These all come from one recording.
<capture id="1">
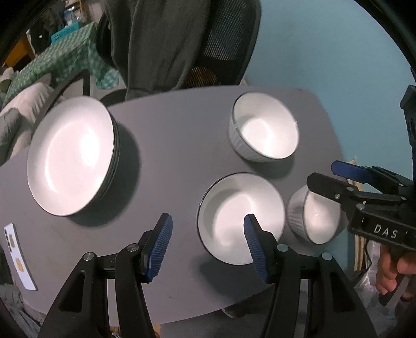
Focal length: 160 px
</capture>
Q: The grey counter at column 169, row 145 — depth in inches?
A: About 9 inches.
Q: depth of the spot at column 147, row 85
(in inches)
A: About 15 inches.
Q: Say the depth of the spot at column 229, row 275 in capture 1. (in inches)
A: About 9 inches.
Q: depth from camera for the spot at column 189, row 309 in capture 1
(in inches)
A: About 8 inches.
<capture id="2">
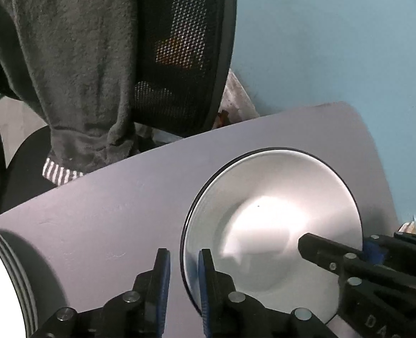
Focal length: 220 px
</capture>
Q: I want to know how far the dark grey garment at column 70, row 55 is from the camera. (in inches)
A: About 9 inches.
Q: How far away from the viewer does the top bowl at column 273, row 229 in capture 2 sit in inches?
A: About 5 inches.
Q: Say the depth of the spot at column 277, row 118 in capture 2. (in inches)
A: About 10 inches.
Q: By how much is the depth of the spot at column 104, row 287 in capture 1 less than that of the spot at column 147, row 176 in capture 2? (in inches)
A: 6 inches.
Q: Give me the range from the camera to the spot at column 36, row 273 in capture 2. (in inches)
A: About 6 inches.
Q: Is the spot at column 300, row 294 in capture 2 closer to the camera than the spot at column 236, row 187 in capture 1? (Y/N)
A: Y.
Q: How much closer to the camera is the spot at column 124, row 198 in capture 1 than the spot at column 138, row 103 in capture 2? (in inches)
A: 4 inches.
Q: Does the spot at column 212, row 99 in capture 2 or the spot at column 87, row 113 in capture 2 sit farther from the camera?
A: The spot at column 87, row 113 in capture 2.
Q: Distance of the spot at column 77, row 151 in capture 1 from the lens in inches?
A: About 7 inches.
